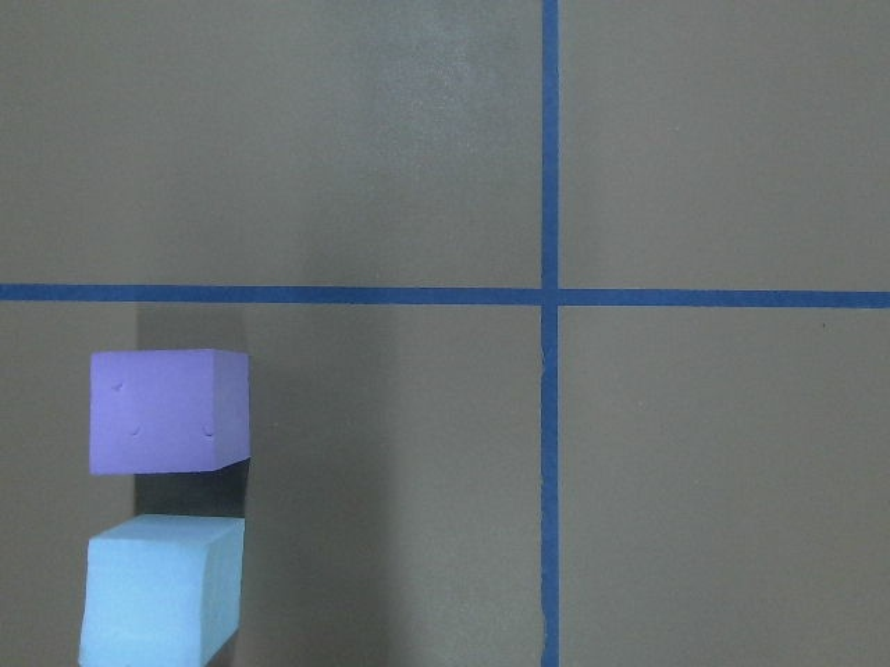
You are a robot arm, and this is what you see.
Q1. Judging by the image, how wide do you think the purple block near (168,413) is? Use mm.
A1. I'd estimate 80 millimetres.

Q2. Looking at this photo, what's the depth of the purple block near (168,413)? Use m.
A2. Close to 0.317 metres.

